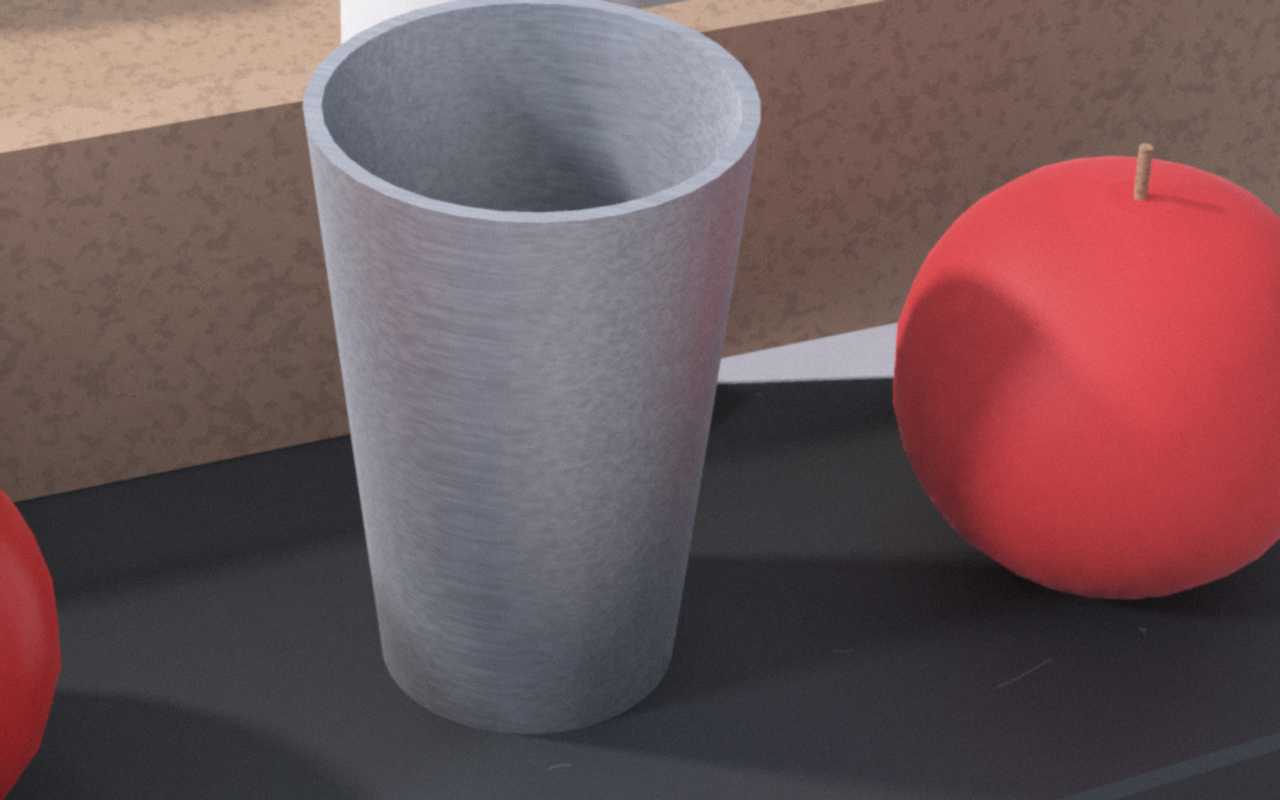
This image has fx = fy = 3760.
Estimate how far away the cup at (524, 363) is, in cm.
62.8
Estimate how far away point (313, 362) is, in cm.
71.2
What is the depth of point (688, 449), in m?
0.630
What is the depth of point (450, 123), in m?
0.646
